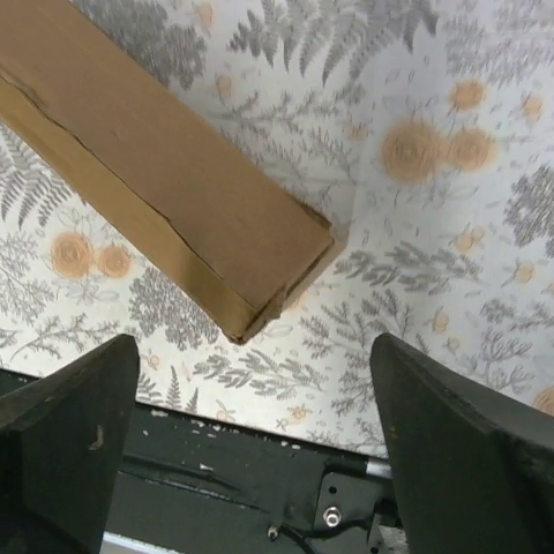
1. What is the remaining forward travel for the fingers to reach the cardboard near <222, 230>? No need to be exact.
6 centimetres along the approach axis.
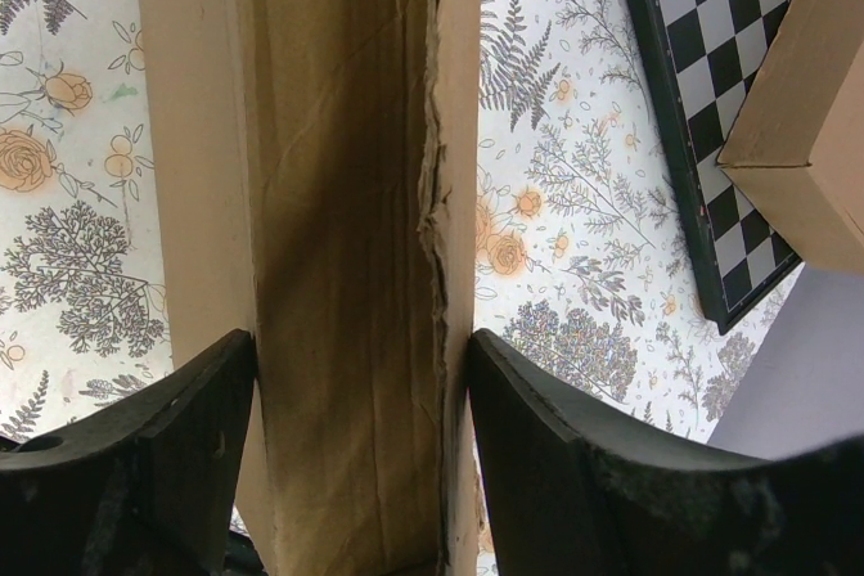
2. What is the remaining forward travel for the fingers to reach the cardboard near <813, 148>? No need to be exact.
23 centimetres along the approach axis.
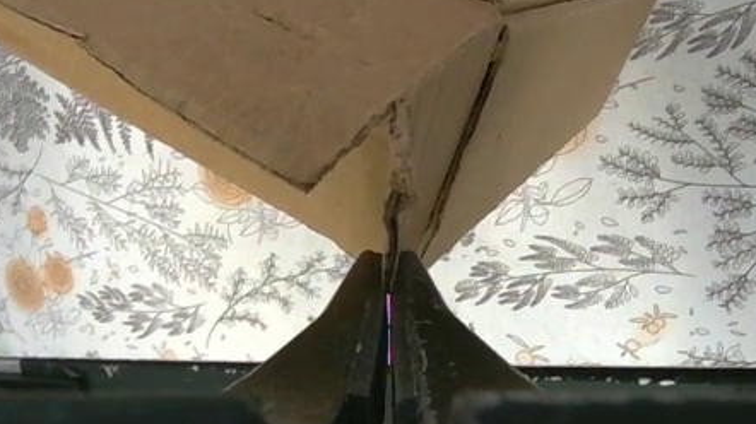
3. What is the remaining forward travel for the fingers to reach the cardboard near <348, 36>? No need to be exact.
2 centimetres along the approach axis.
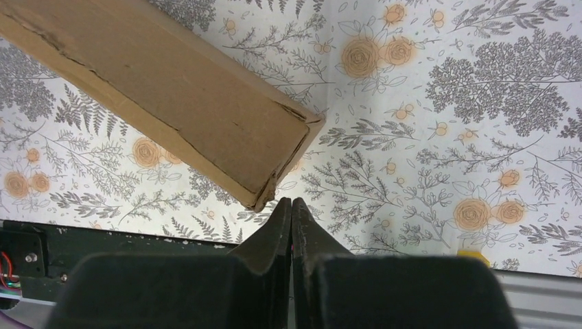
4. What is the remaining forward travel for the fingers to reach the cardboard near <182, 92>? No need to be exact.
8 centimetres along the approach axis.
